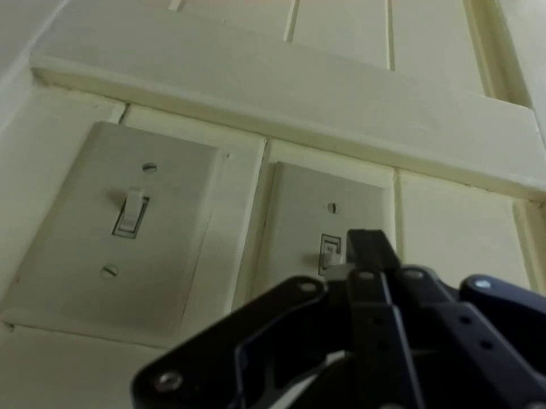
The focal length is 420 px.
greater camera distance (the spot at pixel <67, 215>, the spot at pixel <23, 107>):
the spot at pixel <23, 107>
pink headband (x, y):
no pink headband visible
